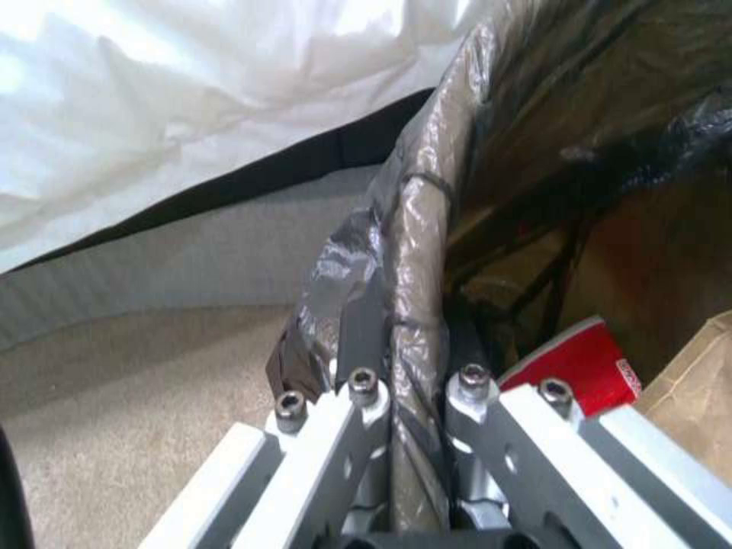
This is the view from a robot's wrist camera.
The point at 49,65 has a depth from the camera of 11.9 inches.
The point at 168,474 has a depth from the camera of 20.9 inches.
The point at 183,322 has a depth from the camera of 26.2 inches.
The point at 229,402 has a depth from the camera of 22.6 inches.
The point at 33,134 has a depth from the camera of 13.0 inches.
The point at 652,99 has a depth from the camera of 7.8 inches.
